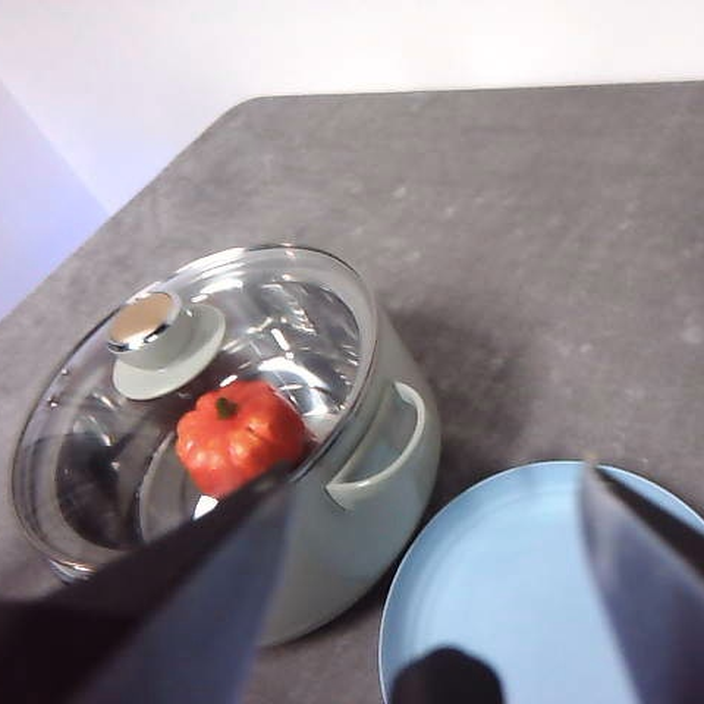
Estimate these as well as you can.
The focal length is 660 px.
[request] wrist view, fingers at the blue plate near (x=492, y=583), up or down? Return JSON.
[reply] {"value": "down"}
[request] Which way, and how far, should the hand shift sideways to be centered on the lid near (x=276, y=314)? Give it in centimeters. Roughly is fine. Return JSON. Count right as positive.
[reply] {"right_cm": -12}
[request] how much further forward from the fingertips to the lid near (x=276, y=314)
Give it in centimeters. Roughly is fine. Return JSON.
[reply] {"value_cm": 34}
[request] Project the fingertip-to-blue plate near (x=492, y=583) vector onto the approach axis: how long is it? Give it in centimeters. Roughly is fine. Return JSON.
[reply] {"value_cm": 21}
